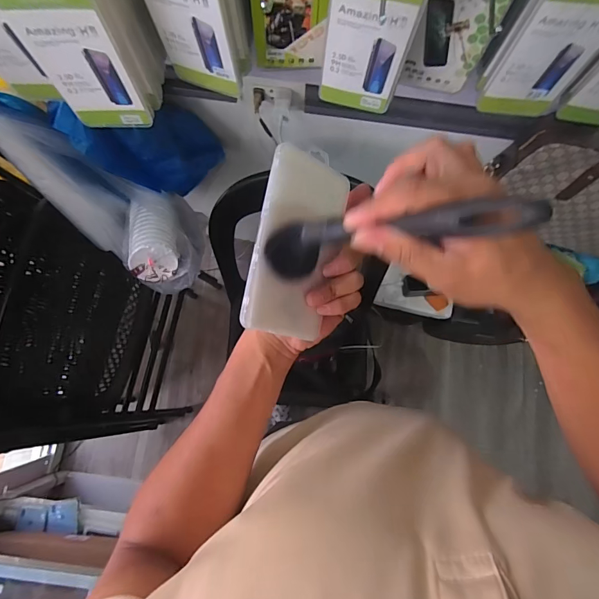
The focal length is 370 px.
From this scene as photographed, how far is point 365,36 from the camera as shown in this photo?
1.260 ft

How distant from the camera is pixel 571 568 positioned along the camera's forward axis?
0.17 m

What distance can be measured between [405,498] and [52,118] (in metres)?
0.70

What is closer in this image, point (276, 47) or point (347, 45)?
point (347, 45)

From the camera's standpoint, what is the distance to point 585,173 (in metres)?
0.59

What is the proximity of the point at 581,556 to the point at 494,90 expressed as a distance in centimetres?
47.4

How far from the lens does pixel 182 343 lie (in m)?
1.18

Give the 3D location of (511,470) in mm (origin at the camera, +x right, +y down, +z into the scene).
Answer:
(734, 592, 1285)

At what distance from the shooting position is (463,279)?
0.25m

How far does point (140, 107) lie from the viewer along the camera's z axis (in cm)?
45.4

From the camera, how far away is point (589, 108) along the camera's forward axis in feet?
1.50

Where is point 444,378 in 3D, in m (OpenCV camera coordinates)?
(0.537, 0.292, 1.378)

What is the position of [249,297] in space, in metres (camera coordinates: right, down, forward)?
(-0.042, -0.002, 0.314)

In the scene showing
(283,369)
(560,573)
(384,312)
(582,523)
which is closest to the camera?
(560,573)

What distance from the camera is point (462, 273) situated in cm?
24.4

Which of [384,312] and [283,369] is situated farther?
[384,312]

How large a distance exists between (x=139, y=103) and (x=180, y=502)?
444mm

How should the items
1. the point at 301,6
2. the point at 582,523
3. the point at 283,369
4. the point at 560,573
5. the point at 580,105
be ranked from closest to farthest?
the point at 560,573 < the point at 582,523 < the point at 283,369 < the point at 301,6 < the point at 580,105

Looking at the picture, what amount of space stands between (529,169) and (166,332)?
1000mm

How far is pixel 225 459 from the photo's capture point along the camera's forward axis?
0.34m

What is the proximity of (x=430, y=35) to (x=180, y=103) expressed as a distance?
49.1cm

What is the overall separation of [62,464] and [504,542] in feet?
4.69

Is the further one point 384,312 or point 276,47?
point 384,312
